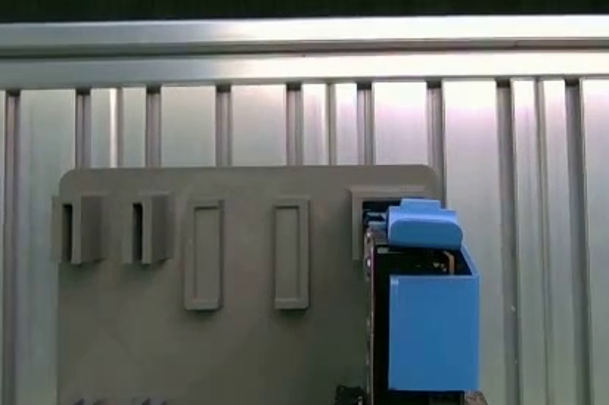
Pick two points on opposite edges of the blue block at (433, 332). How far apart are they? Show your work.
True span ≈ 2.4 cm
Edges: (433, 276), (433, 391)
Span in pixels = 391 - 276 = 115 px
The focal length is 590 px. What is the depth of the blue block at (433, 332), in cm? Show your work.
Depth = focal length * true span / span in pixels = 590 * 2.4 / 115 = 12.3 cm
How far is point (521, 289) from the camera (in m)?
0.327
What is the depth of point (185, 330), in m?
0.313
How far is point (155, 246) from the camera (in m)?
0.296
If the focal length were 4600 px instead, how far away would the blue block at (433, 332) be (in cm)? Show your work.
Depth = focal length * true span / span in pixels = 4600 * 2.4 / 115 = 96.0 cm
